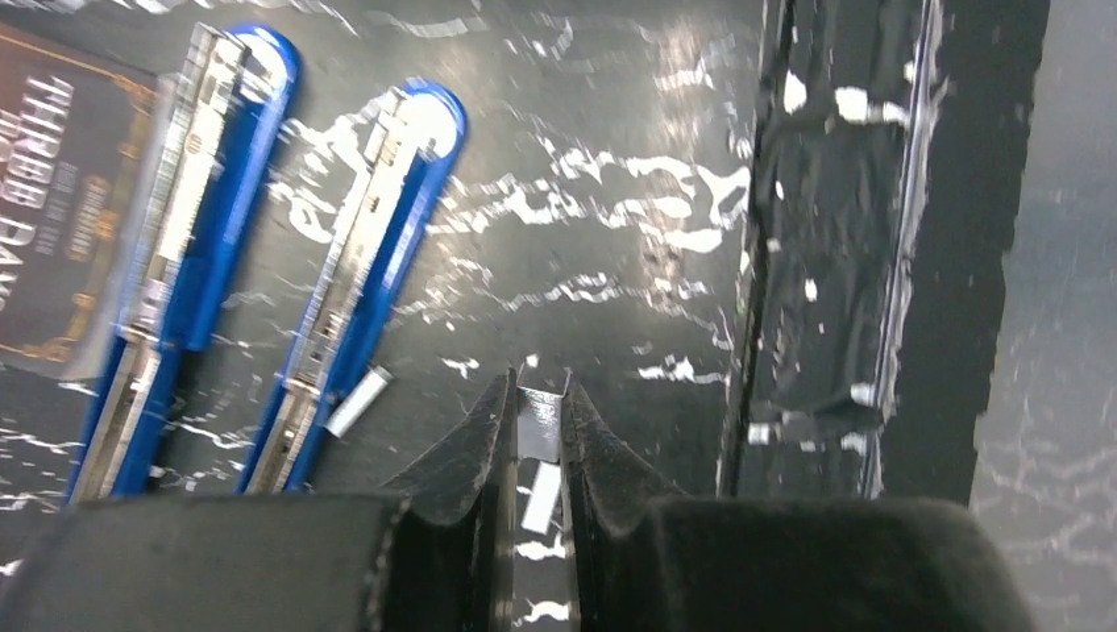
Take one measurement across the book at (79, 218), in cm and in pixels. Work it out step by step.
True span ≈ 14.7 cm
Edges: (79, 52), (79, 378)
Span in pixels = 378 - 52 = 326 px
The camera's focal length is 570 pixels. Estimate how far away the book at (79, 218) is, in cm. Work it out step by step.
Depth = focal length × true span / span in pixels = 570 × 14.7 / 326 = 25.7 cm
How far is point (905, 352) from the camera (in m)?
0.278
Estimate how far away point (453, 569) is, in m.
0.049
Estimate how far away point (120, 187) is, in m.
0.257
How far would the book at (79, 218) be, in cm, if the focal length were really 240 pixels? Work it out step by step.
Depth = focal length × true span / span in pixels = 240 × 14.7 / 326 = 10.8 cm
